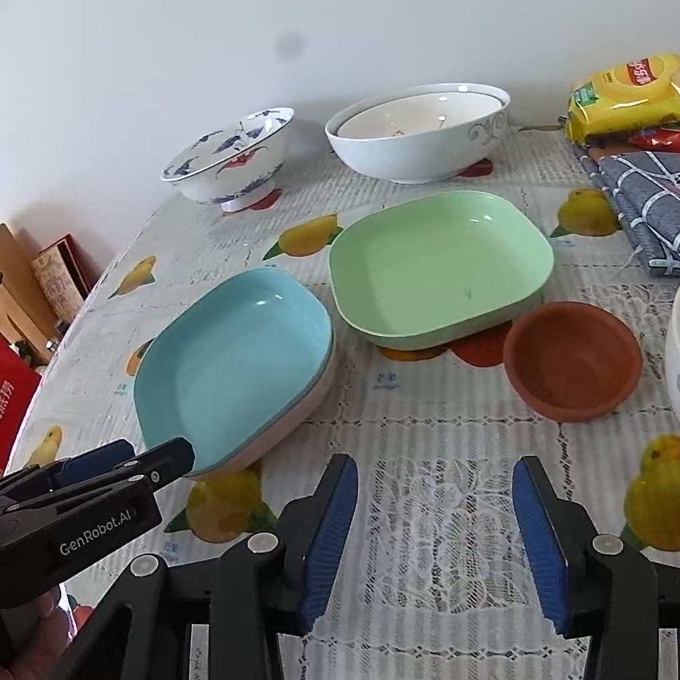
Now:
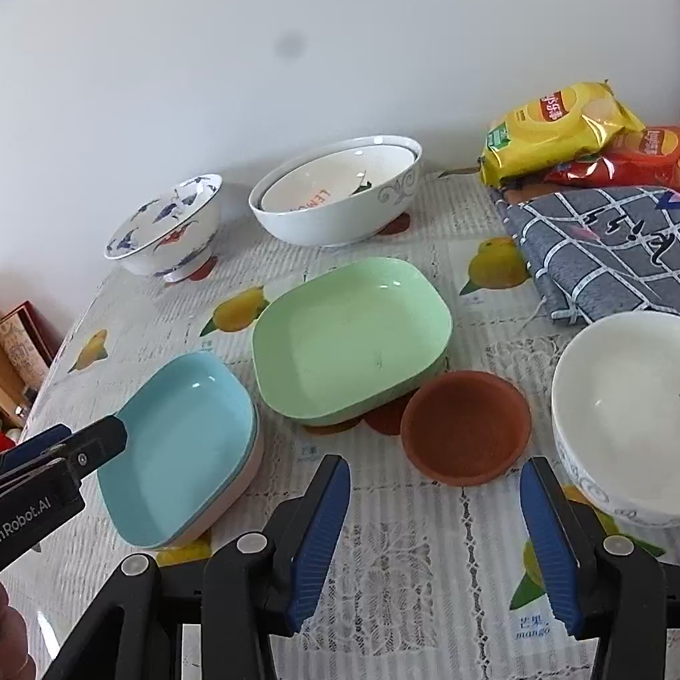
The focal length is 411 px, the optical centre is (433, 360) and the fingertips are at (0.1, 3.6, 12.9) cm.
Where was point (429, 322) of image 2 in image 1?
[525, 256]
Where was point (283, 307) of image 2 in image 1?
[359, 232]
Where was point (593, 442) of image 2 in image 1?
out of view
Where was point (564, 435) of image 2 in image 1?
out of view
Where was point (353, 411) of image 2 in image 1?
[441, 337]
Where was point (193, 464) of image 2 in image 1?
[248, 386]
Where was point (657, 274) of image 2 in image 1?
out of view
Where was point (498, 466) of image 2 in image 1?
[604, 404]
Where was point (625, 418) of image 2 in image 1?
out of view
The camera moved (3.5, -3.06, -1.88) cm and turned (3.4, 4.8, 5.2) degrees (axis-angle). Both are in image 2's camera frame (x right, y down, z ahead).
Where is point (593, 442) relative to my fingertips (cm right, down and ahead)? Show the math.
Same point in image 1: out of view, so can't triangulate
Depth ≈ 18.9 cm
Right of the camera ≈ 7.9 cm
Down from the camera ≈ 4.0 cm
Offset = (right, down, depth) - fingertips = (7.9, 4.0, 18.9) - (0.1, 3.6, 12.9) = (7.8, 0.4, 6.0) cm
Between the fingers? no
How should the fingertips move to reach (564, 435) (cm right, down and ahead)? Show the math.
Same point in image 1: out of view, so can't triangulate
Depth ≈ 17.2 cm
Right of the camera ≈ 5.7 cm
Down from the camera ≈ 3.3 cm
Offset = (right, down, depth) - fingertips = (5.7, 3.3, 17.2) - (0.1, 3.6, 12.9) = (5.6, -0.3, 4.3) cm
Between the fingers? no
